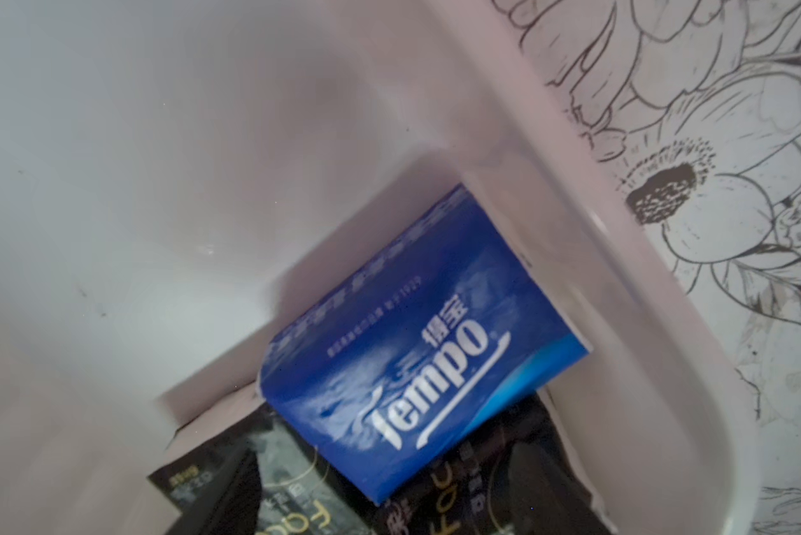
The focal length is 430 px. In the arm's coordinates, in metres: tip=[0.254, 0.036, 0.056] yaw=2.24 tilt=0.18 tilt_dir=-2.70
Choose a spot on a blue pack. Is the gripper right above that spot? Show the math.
Blue pack: at (437, 336)
Spot straight below the gripper: (386, 414)
Gap right in the image ≈ 0.013 m
Gap up in the image ≈ 0.021 m
Image right, in the arm's axes = (cos(yaw), sin(yaw)) = (cos(2.24), sin(2.24)) = (-0.620, 0.784)
Image up, in the arm's axes = (-sin(yaw), cos(yaw)) = (-0.784, -0.620)
Move = gap right · image right + gap up · image up = 0.013 · (-0.620, 0.784) + 0.021 · (-0.784, -0.620) = (-0.025, -0.003) m
New position = tip + move = (0.254, 0.036) + (-0.025, -0.003) = (0.229, 0.033) m
Length of the move = √((-0.025)² + (-0.003)²) = 0.025 m
Lined up (within 0.02 m)? 0.025 ≥ 0.02, so no
